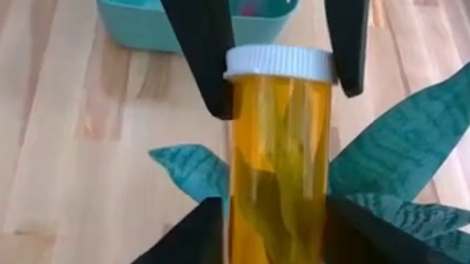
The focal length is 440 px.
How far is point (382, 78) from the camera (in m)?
0.507
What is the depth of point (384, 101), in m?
0.491
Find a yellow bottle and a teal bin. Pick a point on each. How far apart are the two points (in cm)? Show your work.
Yellow bottle: at (280, 74), depth ~ 9.2 cm
Teal bin: at (133, 16), depth ~ 41.2 cm
Gap in the image plane ~ 15.0 cm
Depth gap = 41.2 - 9.2 = 32.0 cm
Distance = sqrt(gap in the image plane**2 + depth gap**2) = sqrt(15.0**2 + 32.0**2) = 35.3 cm
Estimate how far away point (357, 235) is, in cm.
8.3
